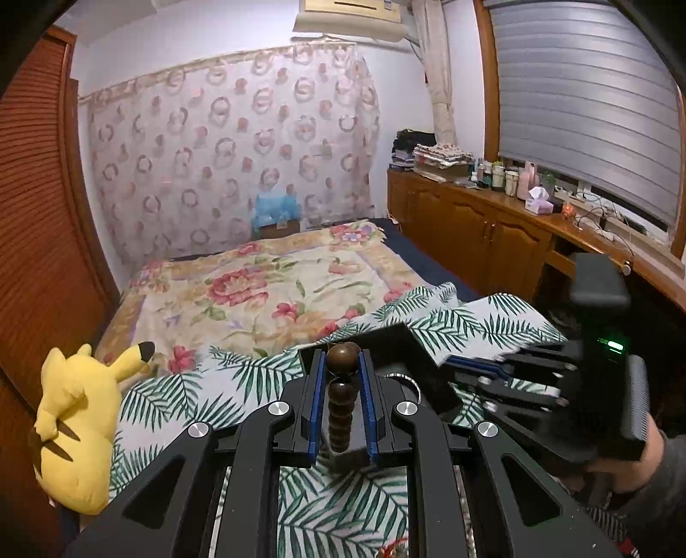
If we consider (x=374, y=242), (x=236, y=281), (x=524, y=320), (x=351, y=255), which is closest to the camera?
(x=524, y=320)

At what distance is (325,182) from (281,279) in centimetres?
123.5

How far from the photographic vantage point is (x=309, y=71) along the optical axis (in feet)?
4.80

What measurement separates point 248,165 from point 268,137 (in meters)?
0.26

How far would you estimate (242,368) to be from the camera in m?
0.32

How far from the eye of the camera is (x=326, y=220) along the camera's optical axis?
213.5cm

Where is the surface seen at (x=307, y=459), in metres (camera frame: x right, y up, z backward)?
(-0.010, -0.049, -0.066)

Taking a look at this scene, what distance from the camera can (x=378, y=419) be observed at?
0.07m

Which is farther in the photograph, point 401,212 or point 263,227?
point 401,212

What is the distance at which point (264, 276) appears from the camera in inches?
43.39

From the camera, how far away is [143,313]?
2.724 feet

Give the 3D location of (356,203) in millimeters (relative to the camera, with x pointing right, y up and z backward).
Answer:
(113, 747, -2141)

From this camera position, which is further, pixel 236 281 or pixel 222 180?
pixel 222 180

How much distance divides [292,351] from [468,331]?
0.26 m

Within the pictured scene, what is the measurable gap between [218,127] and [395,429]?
2.08m

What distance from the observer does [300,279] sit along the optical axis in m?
1.07

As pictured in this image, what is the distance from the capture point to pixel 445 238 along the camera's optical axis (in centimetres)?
169.8

